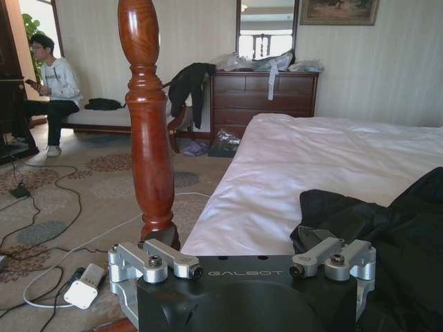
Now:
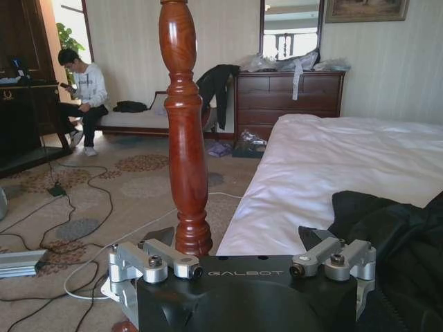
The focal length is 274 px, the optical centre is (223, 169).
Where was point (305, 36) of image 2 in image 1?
[281, 37]
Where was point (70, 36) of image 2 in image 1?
[38, 28]
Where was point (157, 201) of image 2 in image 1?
[129, 202]
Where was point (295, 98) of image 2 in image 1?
[270, 98]
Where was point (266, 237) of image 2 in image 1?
[229, 240]
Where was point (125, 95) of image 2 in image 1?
[97, 91]
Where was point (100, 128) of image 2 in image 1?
[70, 126]
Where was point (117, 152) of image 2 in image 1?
[88, 151]
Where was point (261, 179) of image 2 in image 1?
[230, 178]
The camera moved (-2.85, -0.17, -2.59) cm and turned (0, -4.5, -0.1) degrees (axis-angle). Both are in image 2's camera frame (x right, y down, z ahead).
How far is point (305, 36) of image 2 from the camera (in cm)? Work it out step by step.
Same point in image 1: (281, 37)
Lens distortion: small
Without the rotation = (281, 37) rotated by (0, 4.5, 0.1) degrees = (304, 34)
Parallax in y = 34 − 36 = -2 px, too small to triangulate
Depth ≈ 312.7 cm
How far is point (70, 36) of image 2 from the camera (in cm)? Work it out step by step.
Same point in image 1: (38, 28)
Lens distortion: small
Without the rotation = (38, 28) rotated by (0, 4.5, 0.1) degrees = (68, 34)
Parallax in x = 68 − 70 = -2 px, too small to triangulate
Depth ≈ 423.6 cm
